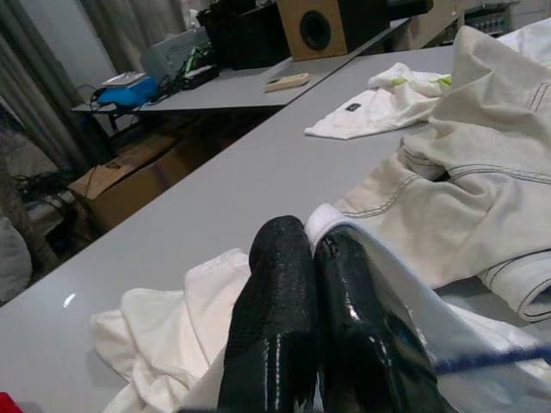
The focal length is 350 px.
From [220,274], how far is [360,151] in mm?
306

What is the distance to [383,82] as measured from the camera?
0.692 m

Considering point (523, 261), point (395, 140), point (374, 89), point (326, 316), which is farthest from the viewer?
point (374, 89)

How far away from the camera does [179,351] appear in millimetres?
267

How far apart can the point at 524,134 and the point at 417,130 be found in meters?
0.187

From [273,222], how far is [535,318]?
0.255 metres

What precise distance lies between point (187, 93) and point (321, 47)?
1.566 feet

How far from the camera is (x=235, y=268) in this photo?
1.091 feet

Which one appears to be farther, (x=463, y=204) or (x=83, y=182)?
(x=83, y=182)

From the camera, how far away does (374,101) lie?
659mm

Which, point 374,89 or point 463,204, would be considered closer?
point 463,204

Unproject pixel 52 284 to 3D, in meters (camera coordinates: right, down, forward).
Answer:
(-0.323, 0.107, 0.495)

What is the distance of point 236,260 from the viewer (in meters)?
0.344

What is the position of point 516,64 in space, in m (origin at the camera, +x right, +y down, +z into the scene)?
(0.280, -0.173, 0.416)

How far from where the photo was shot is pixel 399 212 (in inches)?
14.07

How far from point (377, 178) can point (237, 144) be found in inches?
14.14

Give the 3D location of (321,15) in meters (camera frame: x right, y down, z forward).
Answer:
(0.112, -0.527, 0.953)

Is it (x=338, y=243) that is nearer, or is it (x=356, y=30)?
(x=338, y=243)

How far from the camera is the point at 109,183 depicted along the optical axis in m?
1.174

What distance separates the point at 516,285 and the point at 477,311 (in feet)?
0.139

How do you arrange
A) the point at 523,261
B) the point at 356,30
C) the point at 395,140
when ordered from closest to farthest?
the point at 523,261 → the point at 395,140 → the point at 356,30

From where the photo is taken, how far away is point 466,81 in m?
0.399

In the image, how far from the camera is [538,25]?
1.490 feet
